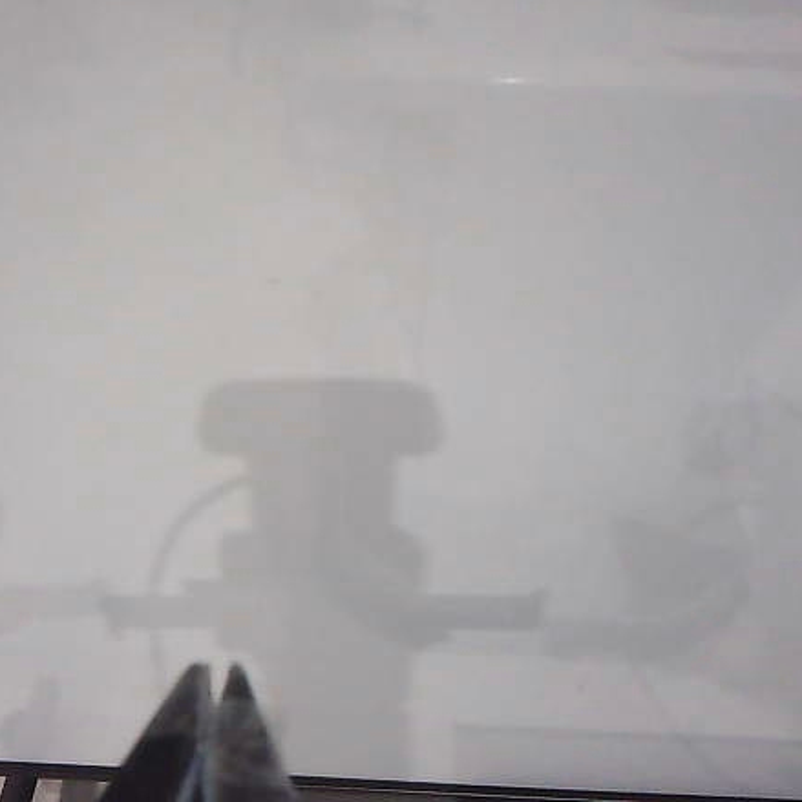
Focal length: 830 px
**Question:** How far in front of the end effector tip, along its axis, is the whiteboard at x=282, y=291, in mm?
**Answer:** About 162 millimeters, forward only.

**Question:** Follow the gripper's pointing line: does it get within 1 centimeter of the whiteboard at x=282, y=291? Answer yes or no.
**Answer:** No.

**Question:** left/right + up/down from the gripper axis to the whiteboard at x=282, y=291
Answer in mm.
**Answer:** Go 3 millimeters right and 21 millimeters down.

